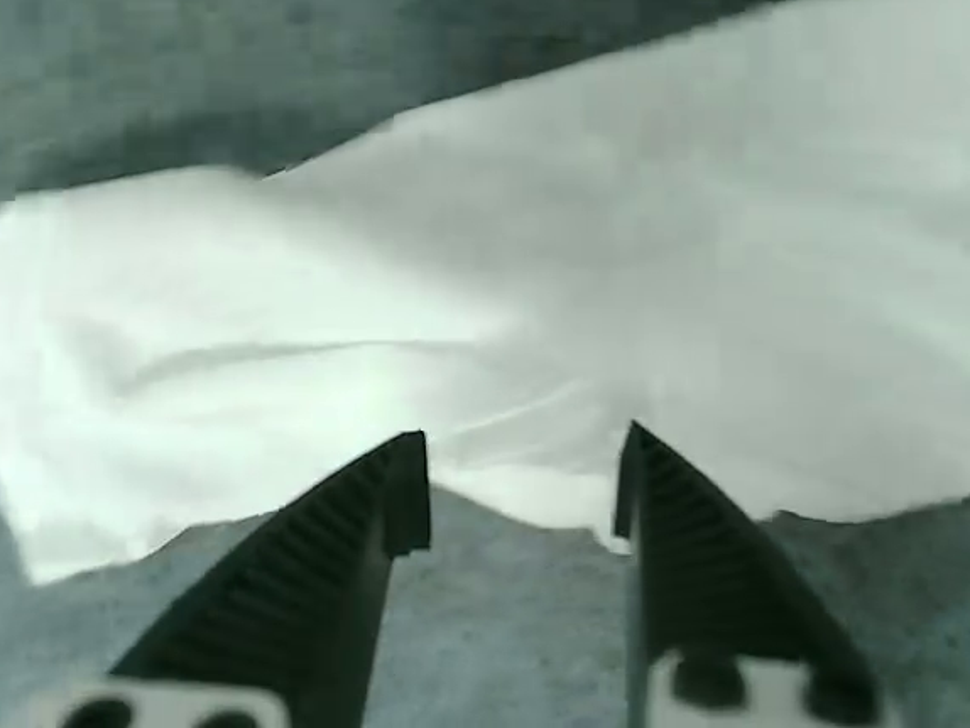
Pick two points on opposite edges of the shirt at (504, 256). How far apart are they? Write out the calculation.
Actual span ≈ 12.3 cm
Opposite edges: (460, 98), (580, 527)
Span in pixels = √((580 − 460)² + (527 − 98)²) = 445 px
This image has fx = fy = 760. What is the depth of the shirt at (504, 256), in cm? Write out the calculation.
Distance = focal length × actual span ÷ span in pixels = 760 × 12.3 ÷ 445 = 21.0 cm
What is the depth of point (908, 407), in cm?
20.6
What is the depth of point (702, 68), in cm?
18.4
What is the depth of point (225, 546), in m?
0.22
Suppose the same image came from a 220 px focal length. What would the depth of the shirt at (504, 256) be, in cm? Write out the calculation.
Distance = focal length × actual span ÷ span in pixels = 220 × 12.3 ÷ 445 = 6.1 cm
